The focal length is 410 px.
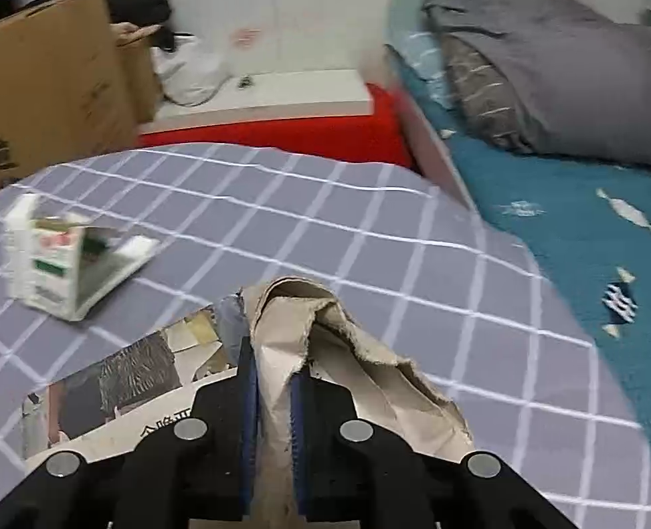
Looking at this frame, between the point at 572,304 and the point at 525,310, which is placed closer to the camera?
the point at 525,310

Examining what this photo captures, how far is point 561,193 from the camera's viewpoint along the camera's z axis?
716mm

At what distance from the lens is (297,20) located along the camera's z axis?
1177mm

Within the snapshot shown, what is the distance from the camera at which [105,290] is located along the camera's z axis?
0.624 ft

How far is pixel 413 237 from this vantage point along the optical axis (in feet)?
0.719

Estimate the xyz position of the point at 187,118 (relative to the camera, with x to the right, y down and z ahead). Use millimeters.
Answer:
(-384, -415, 1073)

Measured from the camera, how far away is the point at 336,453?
0.074m

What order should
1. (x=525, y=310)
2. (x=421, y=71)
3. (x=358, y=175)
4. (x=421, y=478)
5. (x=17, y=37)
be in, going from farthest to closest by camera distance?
(x=421, y=71) > (x=17, y=37) > (x=358, y=175) > (x=525, y=310) > (x=421, y=478)

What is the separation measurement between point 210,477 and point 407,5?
1.405 m

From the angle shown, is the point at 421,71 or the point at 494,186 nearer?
the point at 494,186

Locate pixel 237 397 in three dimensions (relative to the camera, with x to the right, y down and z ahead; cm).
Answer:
(-1.9, 3.0, 8.7)

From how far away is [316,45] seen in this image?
1.245 meters

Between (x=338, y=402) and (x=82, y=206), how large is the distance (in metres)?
0.246

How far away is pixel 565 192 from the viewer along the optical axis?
0.719m

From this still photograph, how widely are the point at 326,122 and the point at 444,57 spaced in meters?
0.371

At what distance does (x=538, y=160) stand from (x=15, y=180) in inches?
45.96

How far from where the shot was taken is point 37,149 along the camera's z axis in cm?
68.8

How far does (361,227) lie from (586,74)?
32.65 inches

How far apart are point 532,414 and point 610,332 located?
48.0 cm

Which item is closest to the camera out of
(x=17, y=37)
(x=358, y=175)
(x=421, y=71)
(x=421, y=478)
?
(x=421, y=478)

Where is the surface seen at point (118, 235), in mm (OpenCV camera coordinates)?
(-123, -17, 225)

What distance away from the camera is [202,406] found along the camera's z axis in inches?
3.33

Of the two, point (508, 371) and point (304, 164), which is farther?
point (304, 164)
